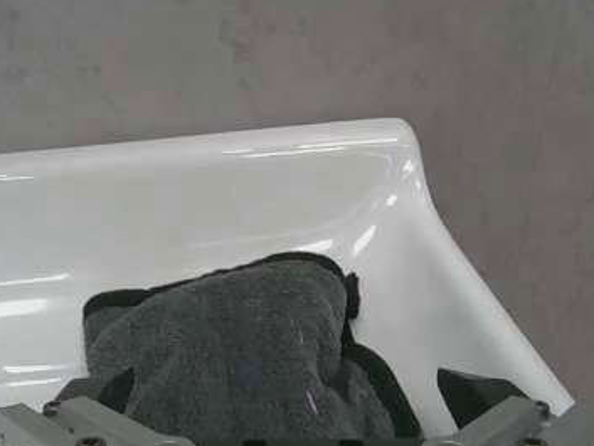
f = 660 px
distance from the spot at x=68, y=233 to the dark grey towel at x=231, y=349 ... 5 inches.
closest between the dark grey towel at x=231, y=349 and the spot at x=68, y=233 ... The dark grey towel at x=231, y=349.
real distance the spot at x=189, y=81 to the spot at x=278, y=377 ... 6 inches.
the spot at x=571, y=308 / the spot at x=41, y=180 distance ... 13 inches.
